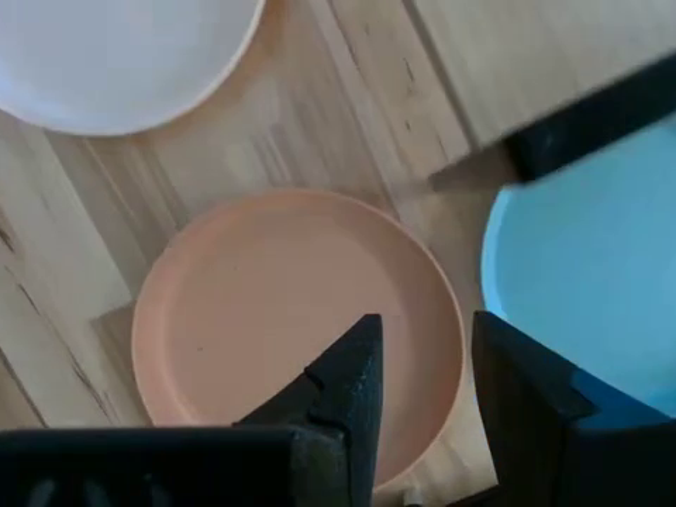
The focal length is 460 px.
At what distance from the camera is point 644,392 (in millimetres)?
264

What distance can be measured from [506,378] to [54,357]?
0.302 m

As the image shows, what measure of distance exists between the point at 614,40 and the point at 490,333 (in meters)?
0.236

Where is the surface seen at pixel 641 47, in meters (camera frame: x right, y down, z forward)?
(0.170, -0.116, 0.238)

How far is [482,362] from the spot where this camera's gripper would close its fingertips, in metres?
0.018

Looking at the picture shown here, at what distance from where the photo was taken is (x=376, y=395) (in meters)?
0.083

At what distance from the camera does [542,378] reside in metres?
0.070

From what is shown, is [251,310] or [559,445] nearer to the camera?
[559,445]

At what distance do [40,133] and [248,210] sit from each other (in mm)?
126

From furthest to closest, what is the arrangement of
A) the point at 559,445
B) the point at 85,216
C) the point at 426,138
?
the point at 85,216 → the point at 426,138 → the point at 559,445

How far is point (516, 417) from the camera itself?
7.5 centimetres

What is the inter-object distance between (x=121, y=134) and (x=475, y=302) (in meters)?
0.217

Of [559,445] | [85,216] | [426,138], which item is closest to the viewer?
[559,445]

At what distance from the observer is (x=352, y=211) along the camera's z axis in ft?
0.876

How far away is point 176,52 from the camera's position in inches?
10.38

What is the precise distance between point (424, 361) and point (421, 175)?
11.0 cm

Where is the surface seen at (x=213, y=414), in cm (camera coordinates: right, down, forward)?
(-7.6, 9.9, 29.1)

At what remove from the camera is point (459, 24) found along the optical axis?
247 mm

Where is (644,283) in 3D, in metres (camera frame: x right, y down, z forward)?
(0.184, 0.018, 0.257)

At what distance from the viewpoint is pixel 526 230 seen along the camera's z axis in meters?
0.259

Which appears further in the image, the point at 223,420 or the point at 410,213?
the point at 223,420

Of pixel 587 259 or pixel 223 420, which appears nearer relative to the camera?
pixel 587 259

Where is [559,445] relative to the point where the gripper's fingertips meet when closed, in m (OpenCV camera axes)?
(0.008, 0.008, -0.047)

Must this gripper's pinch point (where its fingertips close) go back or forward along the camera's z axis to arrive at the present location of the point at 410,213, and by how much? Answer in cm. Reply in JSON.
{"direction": "forward", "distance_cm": 15.7}

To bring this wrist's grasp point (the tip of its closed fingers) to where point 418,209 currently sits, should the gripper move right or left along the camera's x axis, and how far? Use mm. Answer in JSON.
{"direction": "right", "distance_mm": 25}

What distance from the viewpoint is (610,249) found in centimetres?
25.6

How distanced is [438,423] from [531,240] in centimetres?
12.1
